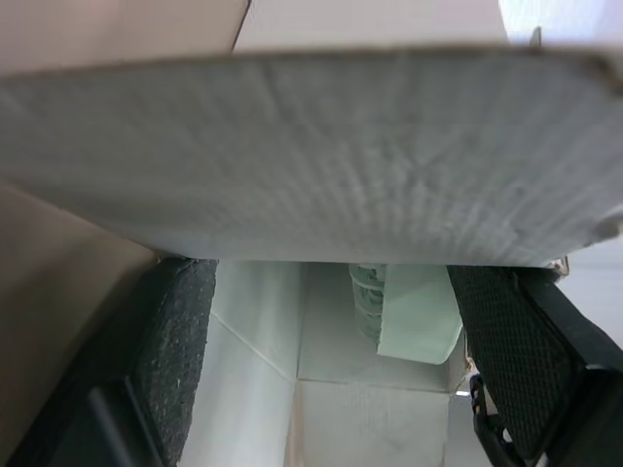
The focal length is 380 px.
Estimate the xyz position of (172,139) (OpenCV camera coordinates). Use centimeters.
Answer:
(-1.7, -1.1, 4.6)

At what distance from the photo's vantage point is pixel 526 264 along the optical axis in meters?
0.069

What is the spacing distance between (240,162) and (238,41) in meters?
0.092

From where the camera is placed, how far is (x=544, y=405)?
0.203 feet

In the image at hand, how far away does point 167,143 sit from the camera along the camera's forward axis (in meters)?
0.046

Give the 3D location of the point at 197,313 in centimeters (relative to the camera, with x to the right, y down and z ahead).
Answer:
(-2.5, 1.8, 8.4)

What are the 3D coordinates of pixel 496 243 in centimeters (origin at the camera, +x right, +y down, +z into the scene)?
(2.9, 0.2, 6.0)

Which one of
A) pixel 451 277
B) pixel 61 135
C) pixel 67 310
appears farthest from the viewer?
pixel 451 277

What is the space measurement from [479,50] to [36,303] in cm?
7.2

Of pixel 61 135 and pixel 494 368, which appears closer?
pixel 61 135

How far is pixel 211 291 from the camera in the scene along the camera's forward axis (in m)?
0.095

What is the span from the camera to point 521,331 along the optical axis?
0.067 meters

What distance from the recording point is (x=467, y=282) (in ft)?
0.290

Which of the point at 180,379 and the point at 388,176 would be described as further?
the point at 180,379

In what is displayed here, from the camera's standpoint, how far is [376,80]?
0.115ft

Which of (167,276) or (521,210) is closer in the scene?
(521,210)

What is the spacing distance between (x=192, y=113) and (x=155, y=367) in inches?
1.68

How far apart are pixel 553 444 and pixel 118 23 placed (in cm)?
11.3

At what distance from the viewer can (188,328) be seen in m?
0.078

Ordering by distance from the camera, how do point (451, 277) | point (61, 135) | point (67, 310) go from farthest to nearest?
1. point (451, 277)
2. point (67, 310)
3. point (61, 135)

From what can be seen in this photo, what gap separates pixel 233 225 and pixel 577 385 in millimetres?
58

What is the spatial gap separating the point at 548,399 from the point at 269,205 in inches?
2.14

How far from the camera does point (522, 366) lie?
0.220 feet
